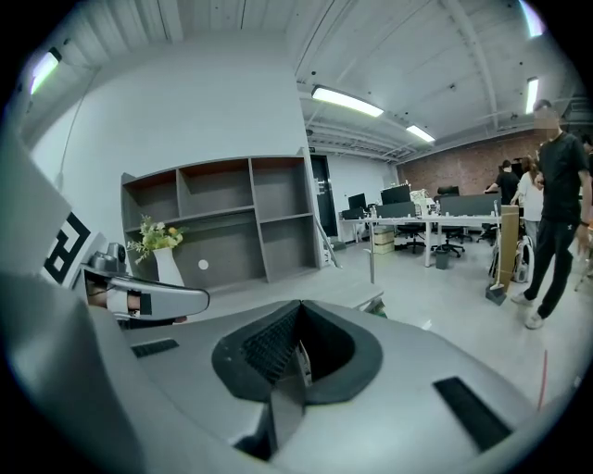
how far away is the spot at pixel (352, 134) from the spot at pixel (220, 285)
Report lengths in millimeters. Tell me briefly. Roughly 3847mm.
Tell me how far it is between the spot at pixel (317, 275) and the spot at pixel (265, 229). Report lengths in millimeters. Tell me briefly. Best guess: 343mm.
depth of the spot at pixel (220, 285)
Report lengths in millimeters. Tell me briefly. That's 617mm.
